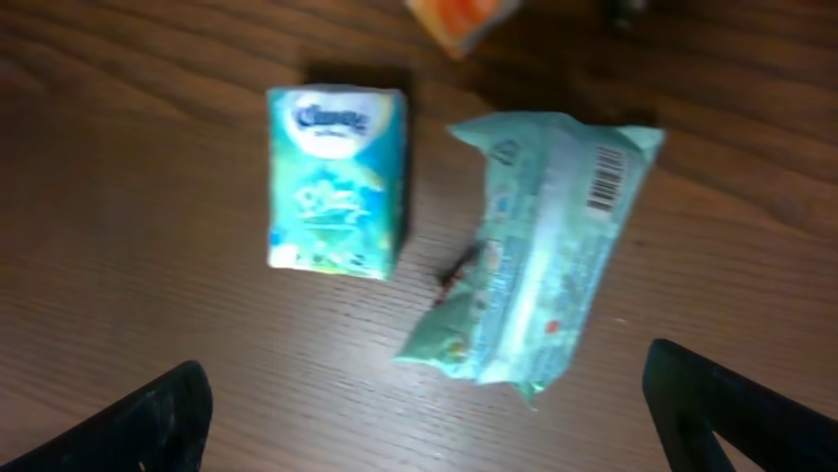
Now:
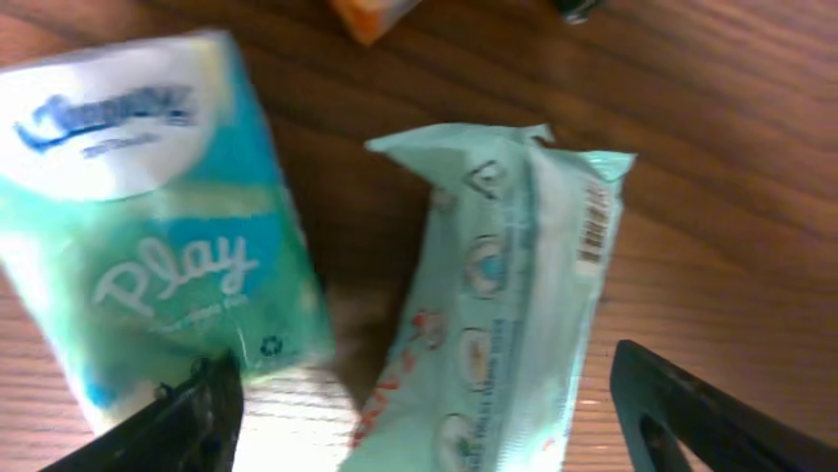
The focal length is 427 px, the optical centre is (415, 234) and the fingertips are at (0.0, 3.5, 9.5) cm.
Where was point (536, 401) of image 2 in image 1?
[538, 291]
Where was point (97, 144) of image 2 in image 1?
[322, 131]
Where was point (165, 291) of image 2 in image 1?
[321, 208]
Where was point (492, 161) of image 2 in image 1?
[511, 141]
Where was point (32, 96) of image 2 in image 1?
[306, 102]
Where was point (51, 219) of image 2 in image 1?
[294, 157]
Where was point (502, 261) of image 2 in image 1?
[513, 201]
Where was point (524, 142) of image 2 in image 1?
[548, 125]
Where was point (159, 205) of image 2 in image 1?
[335, 167]
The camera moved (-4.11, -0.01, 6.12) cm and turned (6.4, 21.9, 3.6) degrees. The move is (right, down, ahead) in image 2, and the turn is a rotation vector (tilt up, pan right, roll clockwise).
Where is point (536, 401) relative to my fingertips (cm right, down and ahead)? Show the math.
Same point in image 1: (538, 291)
Lens distortion: small
Without the rotation = (538, 291) rotated by (-6.4, -21.9, -3.6) degrees = (377, 335)
Shift in x = 377 - 536 = -159 px
Pixels from centre = 377 - 415 = -38 px
Depth = (focal length * move right - pixels from centre * move ahead) / shift = (427 * (-4.11) - (-38) * 6.12) / (-159) = (-1754.97 - (-232.56)) / (-159) = -1522.41 / (-159) = 9.6 cm
Right of the camera = (x - centre x) * depth / focal length = (536 - 415) * 9.6 / 427 = 2.7 cm
Down from the camera = (y - centre y) * depth / focal length = (401 - 234) * 9.6 / 427 = 3.8 cm
From the fingertips = (right, down, depth) - fingertips = (2.7, 3.8, 9.6) - (0.0, 3.5, 9.5) = (2.7, 0.3, 0.1) cm
Is that point where the fingertips would close? maybe
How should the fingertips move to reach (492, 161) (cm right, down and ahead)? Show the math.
Same point in image 1: (511, 141)
Lens distortion: small
Without the rotation = (511, 141) rotated by (-6.4, -21.9, -3.6) degrees = (341, 191)
Shift in x = 341 - 492 = -151 px
Pixels from centre = 341 - 415 = -74 px
Depth = (focal length * move right - pixels from centre * move ahead) / shift = (427 * (-4.11) - (-74) * 6.12) / (-151) = (-1754.97 - (-452.88)) / (-151) = -1302.09 / (-151) = 8.6 cm
Right of the camera = (x - centre x) * depth / focal length = (492 - 415) * 8.6 / 427 = 1.6 cm
Down from the camera = (y - centre y) * depth / focal length = (161 - 234) * 8.6 / 427 = -1.5 cm
From the fingertips = (right, down, depth) - fingertips = (1.6, -1.5, 8.6) - (0.0, 3.5, 9.5) = (1.6, -5.0, -0.9) cm
Is that point where the fingertips would close? no
